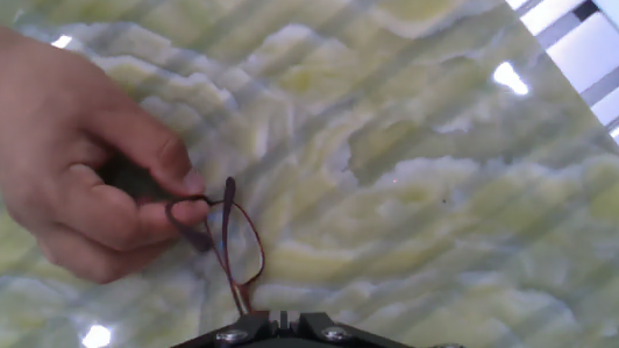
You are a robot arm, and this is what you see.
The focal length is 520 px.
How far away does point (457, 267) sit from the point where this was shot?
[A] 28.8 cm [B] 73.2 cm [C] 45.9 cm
A

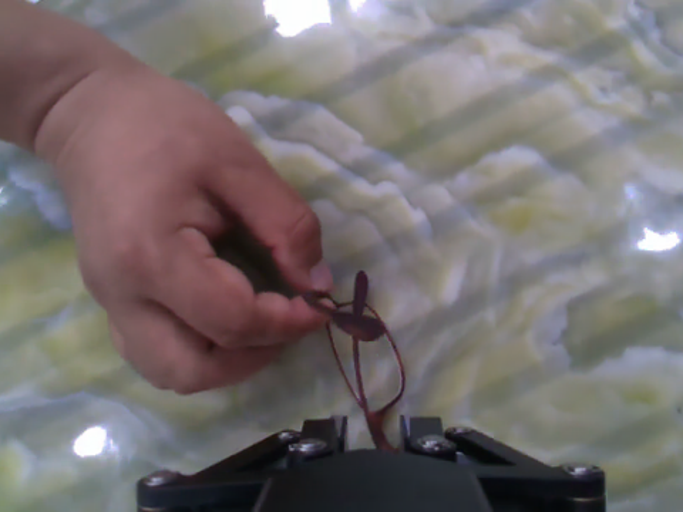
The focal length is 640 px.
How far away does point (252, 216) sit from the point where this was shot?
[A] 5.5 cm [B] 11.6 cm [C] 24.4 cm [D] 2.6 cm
C

